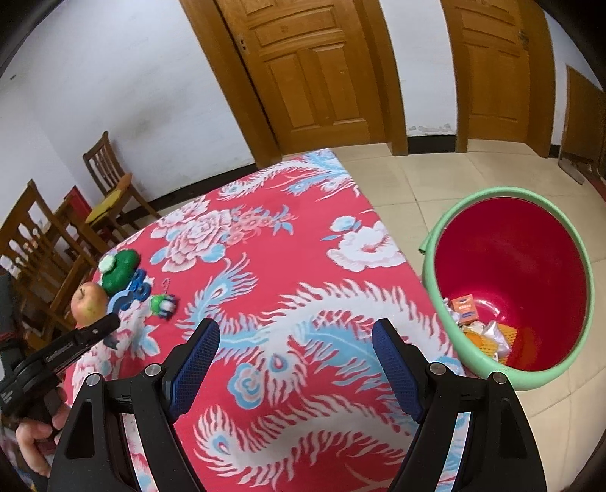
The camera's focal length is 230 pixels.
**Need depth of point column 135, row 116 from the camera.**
About 1.128 metres.

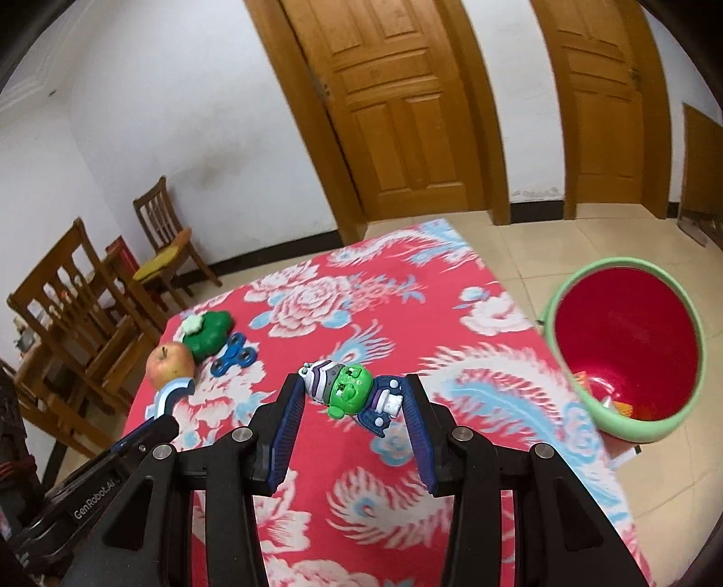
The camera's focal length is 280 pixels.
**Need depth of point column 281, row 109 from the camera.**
About 1.122 metres.

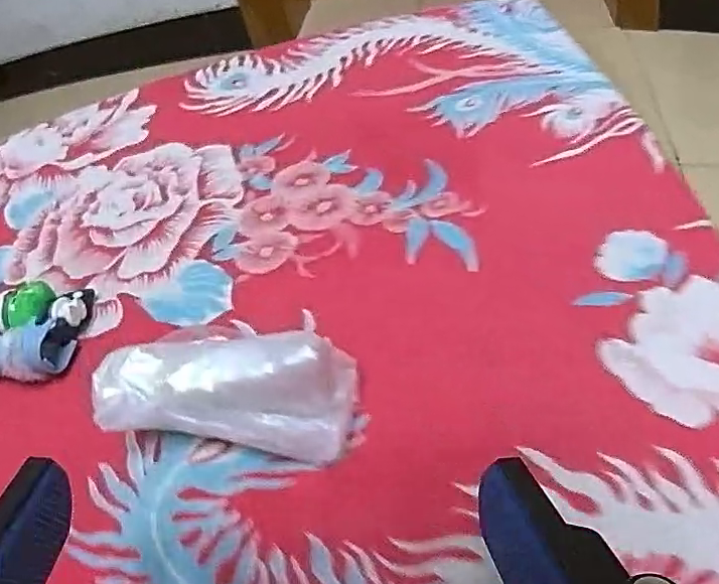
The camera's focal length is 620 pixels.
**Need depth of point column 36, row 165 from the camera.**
About 0.306 metres.

